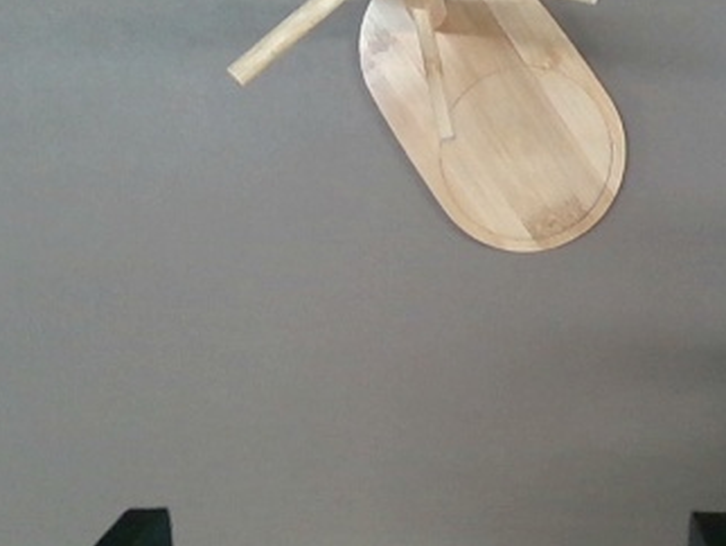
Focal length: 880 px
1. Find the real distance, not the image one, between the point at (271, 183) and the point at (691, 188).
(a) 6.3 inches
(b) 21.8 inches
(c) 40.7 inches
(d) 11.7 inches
(d)
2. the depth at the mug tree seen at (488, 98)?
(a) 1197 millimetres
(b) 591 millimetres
(b)
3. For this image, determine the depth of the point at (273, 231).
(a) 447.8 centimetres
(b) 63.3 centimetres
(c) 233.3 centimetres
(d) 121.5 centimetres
(b)
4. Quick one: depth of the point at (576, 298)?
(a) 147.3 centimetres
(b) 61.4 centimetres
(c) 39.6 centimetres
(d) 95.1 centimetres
(b)
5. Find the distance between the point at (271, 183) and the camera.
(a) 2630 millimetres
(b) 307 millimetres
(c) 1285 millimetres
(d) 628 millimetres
(d)
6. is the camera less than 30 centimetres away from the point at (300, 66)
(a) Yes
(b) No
(b)
